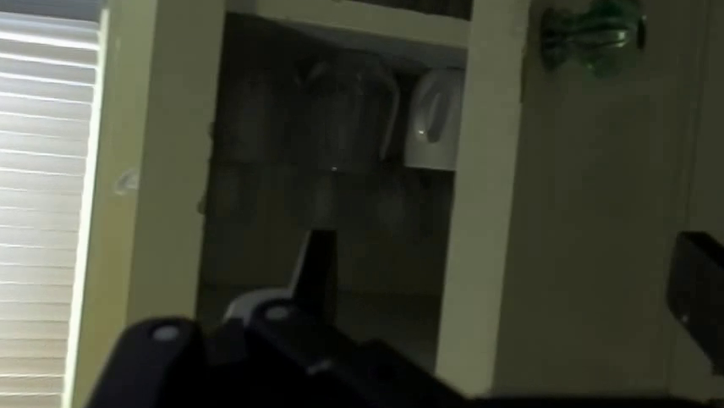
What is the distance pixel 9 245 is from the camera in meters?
0.718

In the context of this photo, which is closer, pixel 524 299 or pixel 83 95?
pixel 524 299

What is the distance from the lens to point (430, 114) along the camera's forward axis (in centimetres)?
58.4

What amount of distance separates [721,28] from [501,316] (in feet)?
1.477

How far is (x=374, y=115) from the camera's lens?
1.938 feet

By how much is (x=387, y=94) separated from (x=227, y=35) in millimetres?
159

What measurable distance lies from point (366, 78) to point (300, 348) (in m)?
0.493

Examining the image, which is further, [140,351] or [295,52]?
[295,52]

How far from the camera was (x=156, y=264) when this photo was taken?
455 millimetres

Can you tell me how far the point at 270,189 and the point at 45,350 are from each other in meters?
0.318

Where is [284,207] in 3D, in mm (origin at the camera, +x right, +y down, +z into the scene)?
(-96, 5, 778)

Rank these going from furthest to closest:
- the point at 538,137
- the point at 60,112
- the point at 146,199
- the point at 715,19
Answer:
the point at 60,112 → the point at 715,19 → the point at 146,199 → the point at 538,137

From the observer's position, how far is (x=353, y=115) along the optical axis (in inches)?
23.19

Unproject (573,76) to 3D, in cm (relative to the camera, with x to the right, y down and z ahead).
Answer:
(8.3, -5.0, 24.0)

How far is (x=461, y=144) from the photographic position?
0.216 metres

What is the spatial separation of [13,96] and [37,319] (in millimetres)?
255

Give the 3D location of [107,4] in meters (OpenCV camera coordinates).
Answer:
(-0.289, -0.227, 0.711)

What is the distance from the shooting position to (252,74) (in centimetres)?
57.5

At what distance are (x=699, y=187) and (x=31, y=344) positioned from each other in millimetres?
726

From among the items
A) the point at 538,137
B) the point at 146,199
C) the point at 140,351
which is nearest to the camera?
the point at 140,351

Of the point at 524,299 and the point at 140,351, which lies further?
the point at 524,299

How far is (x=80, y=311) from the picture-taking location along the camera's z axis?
2.146ft

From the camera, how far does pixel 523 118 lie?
0.204 metres
